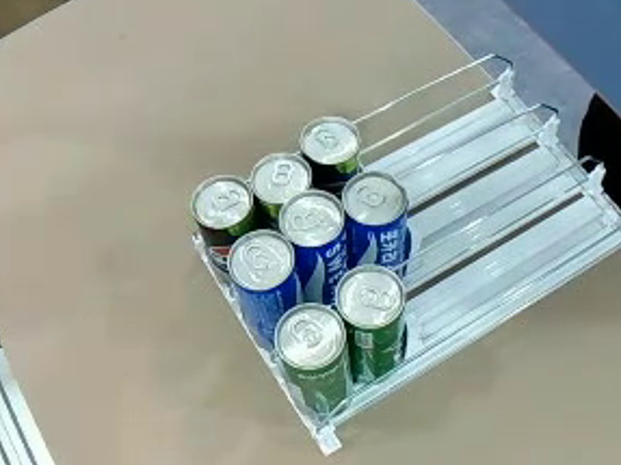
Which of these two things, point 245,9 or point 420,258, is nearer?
point 420,258

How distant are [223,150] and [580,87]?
1406mm

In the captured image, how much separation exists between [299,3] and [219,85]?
15.3 cm

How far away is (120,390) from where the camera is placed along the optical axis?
704mm

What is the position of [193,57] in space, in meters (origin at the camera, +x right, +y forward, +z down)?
(-0.140, 0.899, -0.206)

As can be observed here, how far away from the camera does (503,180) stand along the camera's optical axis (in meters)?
0.772

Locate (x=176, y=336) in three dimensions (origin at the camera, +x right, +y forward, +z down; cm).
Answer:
(-12.8, 72.4, 9.6)

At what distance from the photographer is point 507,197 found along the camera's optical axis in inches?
29.99

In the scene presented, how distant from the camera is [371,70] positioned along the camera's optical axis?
0.863 m

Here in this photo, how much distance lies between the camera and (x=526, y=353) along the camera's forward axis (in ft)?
2.230

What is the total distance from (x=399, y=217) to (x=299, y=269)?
0.090m

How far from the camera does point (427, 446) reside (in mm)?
648

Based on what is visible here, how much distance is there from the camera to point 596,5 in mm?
501

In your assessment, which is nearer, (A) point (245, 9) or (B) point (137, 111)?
(B) point (137, 111)

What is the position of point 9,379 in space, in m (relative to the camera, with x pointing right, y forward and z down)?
(-0.359, 0.863, 0.166)

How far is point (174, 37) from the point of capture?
0.918 m

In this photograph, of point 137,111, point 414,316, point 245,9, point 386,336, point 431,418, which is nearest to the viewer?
point 386,336

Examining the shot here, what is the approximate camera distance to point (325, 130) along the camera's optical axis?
67.2 centimetres

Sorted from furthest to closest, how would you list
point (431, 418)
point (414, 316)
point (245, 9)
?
point (245, 9) → point (414, 316) → point (431, 418)

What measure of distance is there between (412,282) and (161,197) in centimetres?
27.7

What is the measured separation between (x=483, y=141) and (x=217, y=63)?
0.320 meters

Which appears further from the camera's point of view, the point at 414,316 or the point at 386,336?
the point at 414,316

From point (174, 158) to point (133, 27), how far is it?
22.1 centimetres
